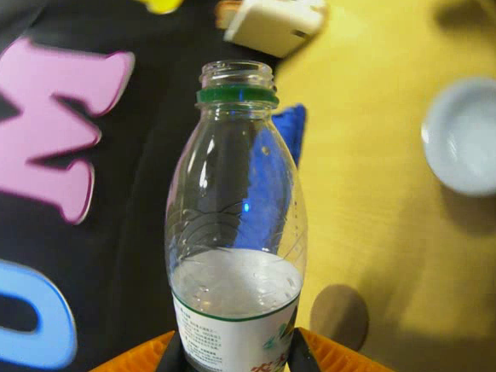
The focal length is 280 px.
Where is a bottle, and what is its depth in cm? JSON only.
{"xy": [237, 220], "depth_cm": 9.6}
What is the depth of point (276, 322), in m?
0.105
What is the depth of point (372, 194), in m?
0.260
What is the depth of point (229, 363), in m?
0.107
